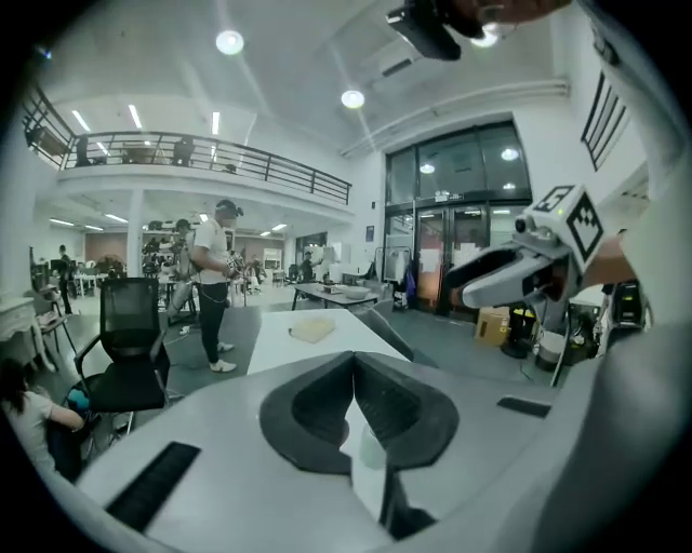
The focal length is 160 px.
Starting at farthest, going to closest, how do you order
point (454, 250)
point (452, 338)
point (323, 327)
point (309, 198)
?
point (309, 198) > point (454, 250) > point (452, 338) > point (323, 327)

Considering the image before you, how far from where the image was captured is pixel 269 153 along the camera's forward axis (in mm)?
3097

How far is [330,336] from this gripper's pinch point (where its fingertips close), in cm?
74.7

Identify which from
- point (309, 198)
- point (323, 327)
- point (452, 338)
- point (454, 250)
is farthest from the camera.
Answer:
point (309, 198)

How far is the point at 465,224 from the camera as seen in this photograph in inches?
112.20

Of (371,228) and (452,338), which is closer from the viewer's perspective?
(452,338)

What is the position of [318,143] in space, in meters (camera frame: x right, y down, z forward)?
(-0.893, -3.763, 3.885)

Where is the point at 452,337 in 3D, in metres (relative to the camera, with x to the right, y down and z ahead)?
(1.693, 1.048, 2.329)

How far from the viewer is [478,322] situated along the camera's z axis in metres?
2.142

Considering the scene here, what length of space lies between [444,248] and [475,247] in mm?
623

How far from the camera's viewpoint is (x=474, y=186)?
2.618 meters

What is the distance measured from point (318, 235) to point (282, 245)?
1.191 m

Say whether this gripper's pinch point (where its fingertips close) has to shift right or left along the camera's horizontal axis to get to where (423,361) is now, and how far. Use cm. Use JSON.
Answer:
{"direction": "right", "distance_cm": 54.6}

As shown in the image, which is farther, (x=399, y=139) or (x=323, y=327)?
(x=399, y=139)

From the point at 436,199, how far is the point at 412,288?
210.0 cm

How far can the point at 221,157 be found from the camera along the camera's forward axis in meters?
2.436

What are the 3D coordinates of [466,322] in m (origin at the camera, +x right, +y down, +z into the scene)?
(2.375, 0.985, 2.832)

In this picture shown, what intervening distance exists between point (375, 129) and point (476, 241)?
12.079 ft

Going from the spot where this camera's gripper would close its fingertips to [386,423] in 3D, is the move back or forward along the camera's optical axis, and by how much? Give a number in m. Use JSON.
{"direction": "back", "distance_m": 0.040}

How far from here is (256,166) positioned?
2990mm

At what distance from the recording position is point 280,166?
3.338 metres

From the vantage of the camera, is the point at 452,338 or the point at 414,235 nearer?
the point at 452,338

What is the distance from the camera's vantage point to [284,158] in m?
3.347

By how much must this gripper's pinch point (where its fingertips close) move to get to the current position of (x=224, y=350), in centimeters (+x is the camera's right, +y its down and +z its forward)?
(-161.7, 93.1, 156.9)

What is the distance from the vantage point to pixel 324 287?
6.290ft

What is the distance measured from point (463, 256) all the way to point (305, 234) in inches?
173.07

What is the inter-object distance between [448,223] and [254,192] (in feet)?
13.688
